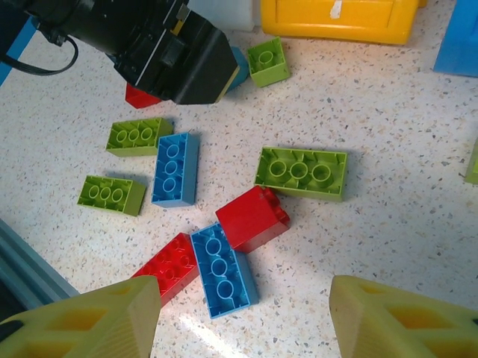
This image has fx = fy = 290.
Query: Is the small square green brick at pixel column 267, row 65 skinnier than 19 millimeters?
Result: no
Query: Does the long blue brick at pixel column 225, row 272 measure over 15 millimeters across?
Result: yes
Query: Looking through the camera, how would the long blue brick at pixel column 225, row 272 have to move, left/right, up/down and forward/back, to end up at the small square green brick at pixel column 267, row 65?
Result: right 34 millimeters / up 165 millimeters / forward 45 millimeters
